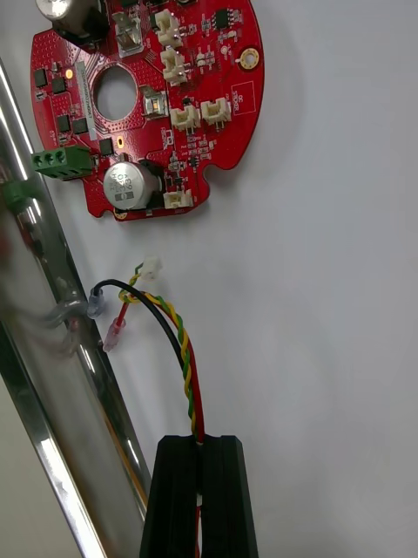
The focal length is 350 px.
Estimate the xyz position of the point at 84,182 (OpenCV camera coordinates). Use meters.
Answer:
(-0.046, -0.038, 0.136)

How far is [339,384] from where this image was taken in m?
0.142

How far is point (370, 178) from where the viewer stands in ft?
0.410

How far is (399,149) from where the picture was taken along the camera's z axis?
0.122 metres

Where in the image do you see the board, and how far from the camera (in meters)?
(140, 105), 0.122 meters

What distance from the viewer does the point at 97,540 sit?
0.140m

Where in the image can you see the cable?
(186,366)

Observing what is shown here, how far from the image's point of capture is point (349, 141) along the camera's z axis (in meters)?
0.124

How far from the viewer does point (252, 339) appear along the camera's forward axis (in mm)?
143

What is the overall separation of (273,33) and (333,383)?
0.443ft

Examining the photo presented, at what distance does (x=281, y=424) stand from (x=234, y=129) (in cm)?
12.1

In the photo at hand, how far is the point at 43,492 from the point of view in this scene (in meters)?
0.180

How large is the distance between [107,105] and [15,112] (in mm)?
39

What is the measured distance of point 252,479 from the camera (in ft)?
0.515

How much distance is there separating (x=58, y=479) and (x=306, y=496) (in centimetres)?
10.8

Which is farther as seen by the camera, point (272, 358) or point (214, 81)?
point (272, 358)

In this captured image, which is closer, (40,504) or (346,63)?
(346,63)

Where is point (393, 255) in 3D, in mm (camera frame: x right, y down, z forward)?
(73, -9, 129)

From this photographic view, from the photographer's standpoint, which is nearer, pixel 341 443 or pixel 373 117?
pixel 373 117
